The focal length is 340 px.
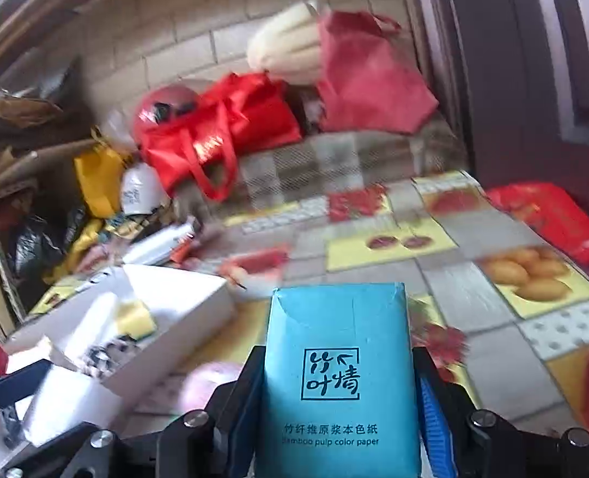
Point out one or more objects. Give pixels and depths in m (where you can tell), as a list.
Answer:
- blue tissue pack [338, 389]: 0.091 m
- pink plush [207, 384]

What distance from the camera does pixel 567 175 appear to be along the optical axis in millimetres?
549

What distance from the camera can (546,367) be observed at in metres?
0.164

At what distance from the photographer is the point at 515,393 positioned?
158 millimetres

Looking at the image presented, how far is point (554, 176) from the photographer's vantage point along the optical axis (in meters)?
0.597

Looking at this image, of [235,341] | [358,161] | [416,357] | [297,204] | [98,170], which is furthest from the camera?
[98,170]

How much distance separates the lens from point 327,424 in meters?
0.084

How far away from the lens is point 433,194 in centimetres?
52.9

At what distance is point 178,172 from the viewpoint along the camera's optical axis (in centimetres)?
79.6

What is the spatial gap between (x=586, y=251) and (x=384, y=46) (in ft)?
2.044

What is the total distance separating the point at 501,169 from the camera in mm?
693

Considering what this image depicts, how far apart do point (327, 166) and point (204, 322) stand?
547 millimetres

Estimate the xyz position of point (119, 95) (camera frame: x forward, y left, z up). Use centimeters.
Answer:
(107.8, 68.0, 55.5)

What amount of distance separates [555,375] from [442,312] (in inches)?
4.53

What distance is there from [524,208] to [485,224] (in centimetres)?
32.7

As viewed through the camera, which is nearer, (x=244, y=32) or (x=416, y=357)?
(x=416, y=357)

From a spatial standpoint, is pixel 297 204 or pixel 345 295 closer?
pixel 345 295

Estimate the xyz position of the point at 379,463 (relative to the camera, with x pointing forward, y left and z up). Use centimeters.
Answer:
(7.4, -2.1, -6.1)
